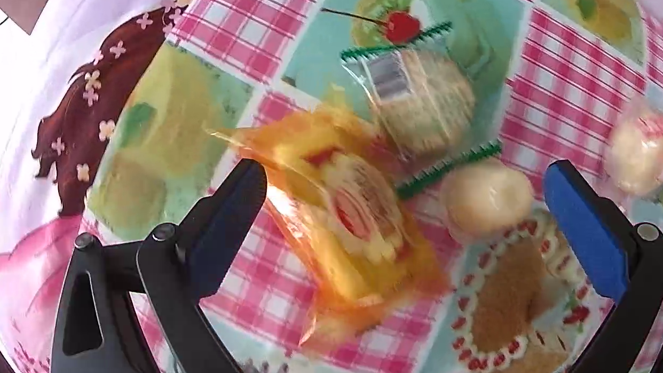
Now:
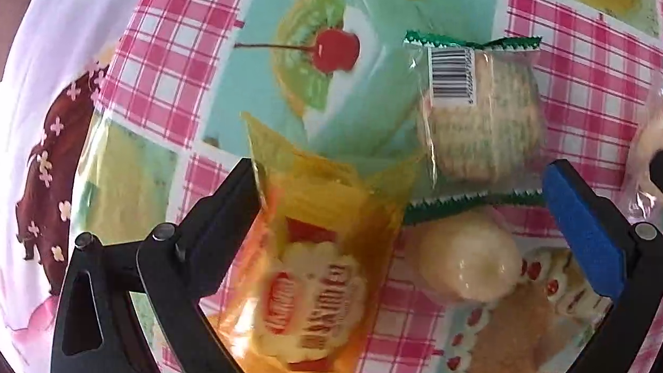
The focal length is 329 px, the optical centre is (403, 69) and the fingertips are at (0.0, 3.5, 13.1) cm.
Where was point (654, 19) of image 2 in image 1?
[640, 51]
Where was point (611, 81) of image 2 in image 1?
[600, 91]
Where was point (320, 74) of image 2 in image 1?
[389, 43]
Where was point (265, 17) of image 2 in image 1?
out of view
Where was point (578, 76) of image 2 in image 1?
[576, 82]
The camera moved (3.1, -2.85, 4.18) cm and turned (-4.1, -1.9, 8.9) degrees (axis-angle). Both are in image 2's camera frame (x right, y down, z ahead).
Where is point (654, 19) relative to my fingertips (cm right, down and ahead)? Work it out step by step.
Match in image 1: (640, 51)
Lens distortion: too large to triangulate
Estimated depth ~ 17.7 cm
Right of the camera ~ 17.4 cm
Down from the camera ~ -3.4 cm
Offset = (right, down, depth) - fingertips = (17.4, -3.4, 17.7) - (0.0, 3.5, 13.1) = (17.4, -6.9, 4.6) cm
Between the fingers? no
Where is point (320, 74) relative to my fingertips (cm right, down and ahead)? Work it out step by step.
Match in image 1: (389, 43)
Lens distortion: small
Without the rotation = (389, 43) rotated by (4.1, 1.9, -8.9) degrees = (394, 21)
Parallax in x = 394 - 320 = 74 px
Pixels from centre = 394 - 403 = -9 px
Depth = (focal length * move right - pixels from centre * move ahead) / parallax = (329 * 3.1 - (-9) * 4.18) / 74 = (1019.9 - (-37.62)) / 74 = 1057.52 / 74 = 14.3 cm
Right of the camera = (x - centre x) * depth / focal length = (320 - 403) * 14.3 / 329 = -3.6 cm
Down from the camera = (y - centre y) * depth / focal length = (74 - 69) * 14.3 / 329 = 0.2 cm
Offset = (right, down, depth) - fingertips = (-3.6, 0.2, 14.3) - (0.0, 3.5, 13.1) = (-3.6, -3.3, 1.2) cm
Between the fingers? no
